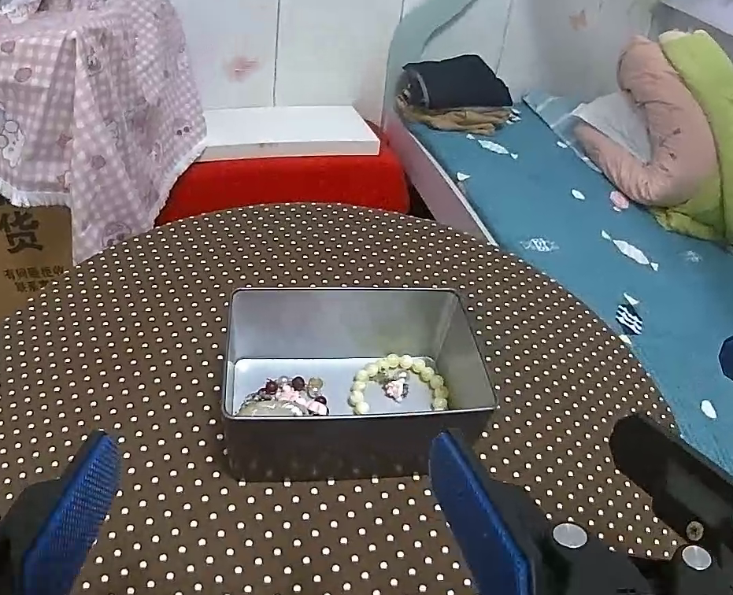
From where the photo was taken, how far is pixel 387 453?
0.260m

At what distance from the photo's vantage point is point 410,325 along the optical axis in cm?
32.9

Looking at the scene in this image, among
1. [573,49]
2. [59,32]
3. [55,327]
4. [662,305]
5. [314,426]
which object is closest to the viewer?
[314,426]

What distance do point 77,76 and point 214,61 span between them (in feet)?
2.694

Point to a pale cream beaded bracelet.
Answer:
[399,385]

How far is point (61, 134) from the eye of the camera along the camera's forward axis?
26.74 inches

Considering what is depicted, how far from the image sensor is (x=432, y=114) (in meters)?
1.405

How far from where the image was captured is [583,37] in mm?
1574

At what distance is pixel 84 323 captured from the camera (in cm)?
33.3

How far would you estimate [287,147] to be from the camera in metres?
1.317

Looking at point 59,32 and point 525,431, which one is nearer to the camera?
point 525,431

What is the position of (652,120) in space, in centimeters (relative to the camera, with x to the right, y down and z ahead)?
(88.4, -52.4, 121.8)

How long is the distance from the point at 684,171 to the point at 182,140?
140.1cm

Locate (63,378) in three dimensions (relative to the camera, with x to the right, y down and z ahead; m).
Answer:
(-0.212, 0.058, 0.293)

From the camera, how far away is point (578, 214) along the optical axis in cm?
117.7

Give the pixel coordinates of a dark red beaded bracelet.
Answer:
[285, 397]

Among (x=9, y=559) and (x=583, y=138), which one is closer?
(x=9, y=559)

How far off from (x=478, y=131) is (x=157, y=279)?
4.242 feet

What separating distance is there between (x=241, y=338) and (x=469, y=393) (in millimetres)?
150
